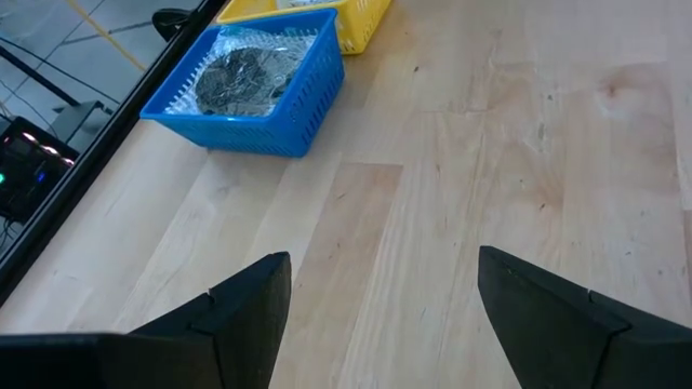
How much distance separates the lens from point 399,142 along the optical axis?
9.78 inches

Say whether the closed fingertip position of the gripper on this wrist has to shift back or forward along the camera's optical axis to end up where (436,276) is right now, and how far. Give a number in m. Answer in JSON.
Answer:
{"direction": "forward", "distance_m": 0.082}

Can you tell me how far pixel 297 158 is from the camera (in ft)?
0.919

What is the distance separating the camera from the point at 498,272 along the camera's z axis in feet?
0.303

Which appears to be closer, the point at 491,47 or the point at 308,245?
the point at 308,245

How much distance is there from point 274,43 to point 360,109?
87 mm

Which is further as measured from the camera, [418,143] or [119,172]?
[119,172]

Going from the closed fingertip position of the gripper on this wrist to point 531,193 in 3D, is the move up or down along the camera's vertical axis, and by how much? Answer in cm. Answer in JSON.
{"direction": "up", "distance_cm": 2.2}

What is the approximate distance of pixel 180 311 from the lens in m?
0.067

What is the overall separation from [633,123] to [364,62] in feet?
0.666

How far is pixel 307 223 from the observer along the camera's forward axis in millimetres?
243

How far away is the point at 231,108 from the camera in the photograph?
0.881 ft

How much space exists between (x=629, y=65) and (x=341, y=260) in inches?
8.40

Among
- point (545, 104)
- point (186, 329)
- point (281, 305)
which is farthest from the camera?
point (545, 104)

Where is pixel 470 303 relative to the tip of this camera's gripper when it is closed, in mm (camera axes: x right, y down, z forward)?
(52, 34, 68)

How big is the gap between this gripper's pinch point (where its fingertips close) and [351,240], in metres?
0.113

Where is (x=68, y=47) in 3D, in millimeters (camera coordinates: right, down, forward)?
(-2901, -1569, 3583)

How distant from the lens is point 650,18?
0.731 ft

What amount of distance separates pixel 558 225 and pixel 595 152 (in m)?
0.049

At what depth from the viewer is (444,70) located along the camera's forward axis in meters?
0.269

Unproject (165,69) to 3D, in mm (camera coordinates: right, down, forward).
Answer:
(-239, -169, 454)

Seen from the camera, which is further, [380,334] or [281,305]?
[380,334]

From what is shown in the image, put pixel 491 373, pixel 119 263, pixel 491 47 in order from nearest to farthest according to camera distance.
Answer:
pixel 491 373
pixel 491 47
pixel 119 263

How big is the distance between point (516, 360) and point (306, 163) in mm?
213

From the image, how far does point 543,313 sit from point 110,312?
30.9 cm

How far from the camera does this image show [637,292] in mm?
153

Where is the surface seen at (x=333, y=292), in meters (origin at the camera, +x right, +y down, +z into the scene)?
(-0.009, 0.056, 0.209)
